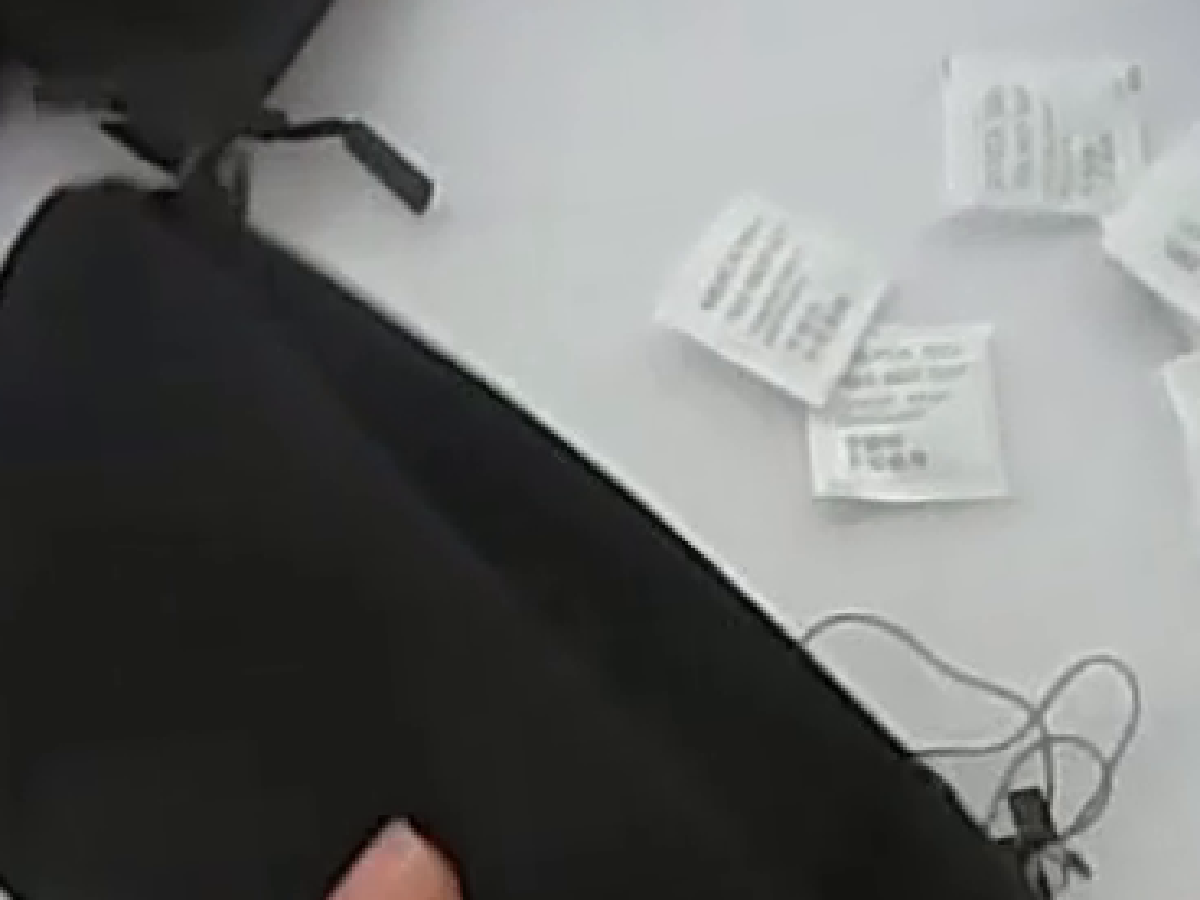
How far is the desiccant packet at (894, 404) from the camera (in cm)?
47.9
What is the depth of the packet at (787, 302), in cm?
48.6
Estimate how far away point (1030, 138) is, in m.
0.50
